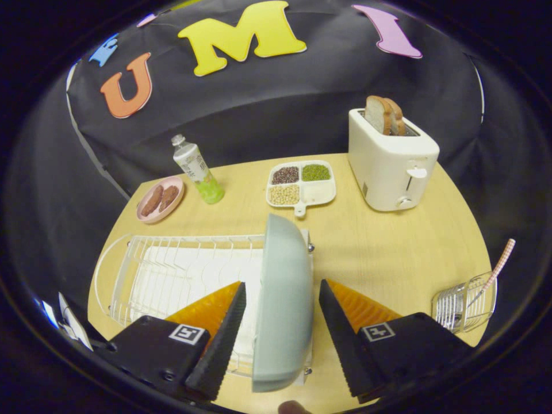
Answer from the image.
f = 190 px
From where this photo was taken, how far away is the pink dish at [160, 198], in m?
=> Roughly 0.541 m
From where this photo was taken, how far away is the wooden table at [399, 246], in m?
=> Roughly 0.292 m
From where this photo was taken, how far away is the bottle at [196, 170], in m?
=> Roughly 0.390 m
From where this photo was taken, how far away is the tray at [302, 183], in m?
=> Roughly 0.451 m
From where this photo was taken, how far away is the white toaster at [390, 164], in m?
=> Roughly 0.258 m
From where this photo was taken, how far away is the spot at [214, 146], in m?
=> Roughly 0.624 m
